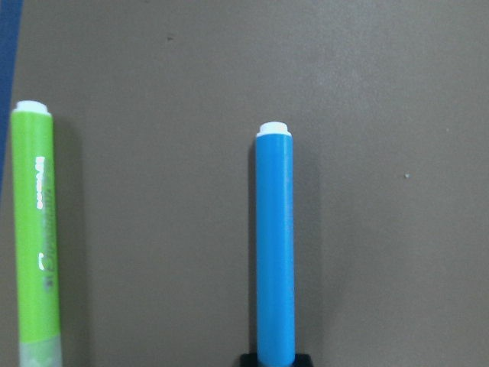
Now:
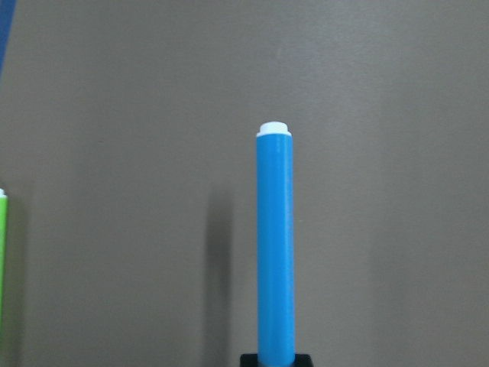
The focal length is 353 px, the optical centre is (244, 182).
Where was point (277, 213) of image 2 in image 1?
moved
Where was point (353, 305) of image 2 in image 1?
out of view
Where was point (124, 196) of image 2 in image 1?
[226, 112]
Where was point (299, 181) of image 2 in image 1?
[457, 79]
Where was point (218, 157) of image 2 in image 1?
[345, 52]
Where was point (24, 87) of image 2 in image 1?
out of view
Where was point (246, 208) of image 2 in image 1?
[390, 118]
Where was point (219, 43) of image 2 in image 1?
out of view
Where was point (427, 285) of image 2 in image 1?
out of view
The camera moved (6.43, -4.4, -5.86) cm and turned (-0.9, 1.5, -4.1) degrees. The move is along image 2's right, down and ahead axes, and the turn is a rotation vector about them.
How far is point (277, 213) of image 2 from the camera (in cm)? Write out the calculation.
In image 1: it moved, so can't triangulate
Depth: about 14.1 cm
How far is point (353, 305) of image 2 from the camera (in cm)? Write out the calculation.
In image 1: out of view, so can't triangulate
Depth: about 22.4 cm
